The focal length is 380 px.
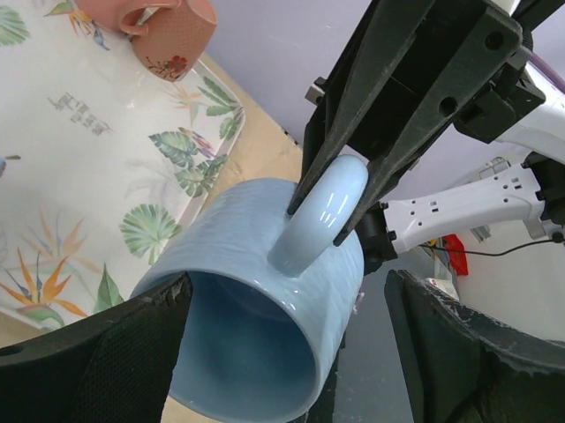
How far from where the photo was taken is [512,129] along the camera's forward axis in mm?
319

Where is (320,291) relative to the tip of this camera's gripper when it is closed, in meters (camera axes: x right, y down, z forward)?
(0.009, 0.006, 0.003)

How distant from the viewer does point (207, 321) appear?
0.668ft

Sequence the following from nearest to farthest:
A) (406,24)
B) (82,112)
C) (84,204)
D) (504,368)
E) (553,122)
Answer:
(504,368) → (406,24) → (553,122) → (84,204) → (82,112)

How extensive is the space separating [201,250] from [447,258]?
103.0 cm

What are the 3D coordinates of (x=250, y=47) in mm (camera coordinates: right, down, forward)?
(-56, -292, 681)

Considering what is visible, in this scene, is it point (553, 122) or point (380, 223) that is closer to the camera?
point (553, 122)

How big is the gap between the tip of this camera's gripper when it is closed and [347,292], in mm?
34

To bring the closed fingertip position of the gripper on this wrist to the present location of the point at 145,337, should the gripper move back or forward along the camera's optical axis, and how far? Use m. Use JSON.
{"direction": "back", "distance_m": 0.037}

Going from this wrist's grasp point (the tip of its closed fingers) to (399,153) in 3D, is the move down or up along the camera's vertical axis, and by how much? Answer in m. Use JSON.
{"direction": "up", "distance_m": 0.053}

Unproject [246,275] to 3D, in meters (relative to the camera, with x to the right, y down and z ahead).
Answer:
(-0.012, 0.022, 0.134)

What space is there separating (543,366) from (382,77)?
14.0 centimetres

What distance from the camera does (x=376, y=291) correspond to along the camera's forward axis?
70.5cm

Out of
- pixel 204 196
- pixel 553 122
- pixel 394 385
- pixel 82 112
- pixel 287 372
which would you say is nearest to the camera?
pixel 287 372

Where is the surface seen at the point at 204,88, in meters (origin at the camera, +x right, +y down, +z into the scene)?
(-0.121, -0.192, 0.606)

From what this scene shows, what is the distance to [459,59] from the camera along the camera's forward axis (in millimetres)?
162

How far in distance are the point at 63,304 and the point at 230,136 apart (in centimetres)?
34.5

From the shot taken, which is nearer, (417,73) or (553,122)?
(417,73)

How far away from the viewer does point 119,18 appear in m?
0.496

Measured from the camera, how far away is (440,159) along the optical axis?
764 mm

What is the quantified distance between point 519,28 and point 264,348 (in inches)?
7.80

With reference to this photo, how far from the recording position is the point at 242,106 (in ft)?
2.083

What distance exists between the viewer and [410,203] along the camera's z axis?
1.664ft

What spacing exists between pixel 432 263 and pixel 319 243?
35.81 inches

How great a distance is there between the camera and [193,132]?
21.45 inches

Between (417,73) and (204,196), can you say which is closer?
(417,73)

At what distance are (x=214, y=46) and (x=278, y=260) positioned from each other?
64.6 cm
